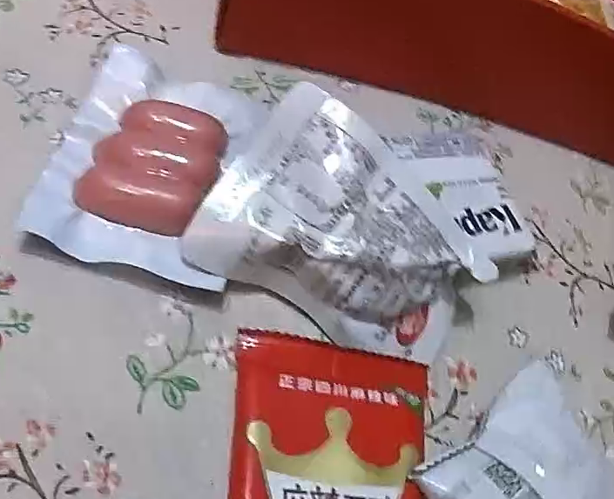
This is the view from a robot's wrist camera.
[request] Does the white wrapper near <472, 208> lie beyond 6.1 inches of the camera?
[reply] Yes
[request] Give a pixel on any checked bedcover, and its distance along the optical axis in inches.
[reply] This photo doesn't show any checked bedcover.
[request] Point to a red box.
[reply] <455, 33>
